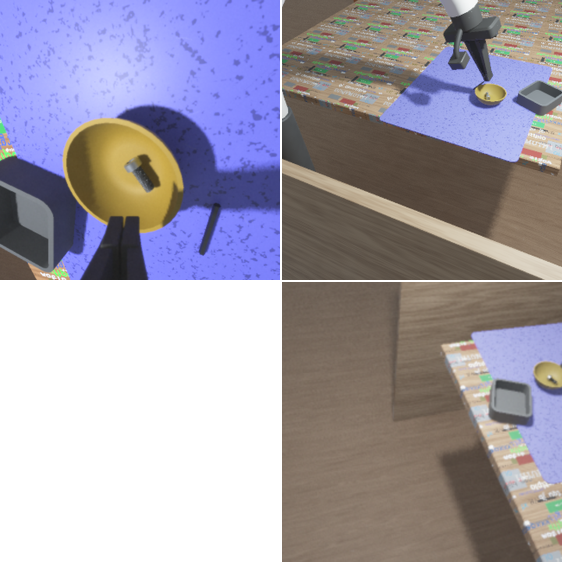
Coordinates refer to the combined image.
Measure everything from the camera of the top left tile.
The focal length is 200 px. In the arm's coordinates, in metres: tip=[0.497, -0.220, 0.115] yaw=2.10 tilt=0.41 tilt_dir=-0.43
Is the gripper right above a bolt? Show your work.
Bolt: pixel (139, 174)
Spot straight below the gripper: (153, 185)
Error right in the image ≈ -0.008 m
Error up in the image ≈ 0.014 m
Image right, in the arm's axes = (cos(yaw), sin(yaw)) = (cos(2.10), sin(2.10)) = (-0.505, 0.863)
Image up, in the arm's axes = (-sin(yaw), cos(yaw)) = (-0.863, -0.505)
Move = error right · image right + error up · image up = -0.008 · (-0.505, 0.863) + 0.014 · (-0.863, -0.505) = (-0.008, -0.014) m
New position = tip + move = (0.497, -0.220) + (-0.008, -0.014) = (0.489, -0.234) m
Length of the move = √((-0.008)² + (-0.014)²) = 0.016 m
Lined up (within 0.02 m)? 0.016 < 0.02, so yes
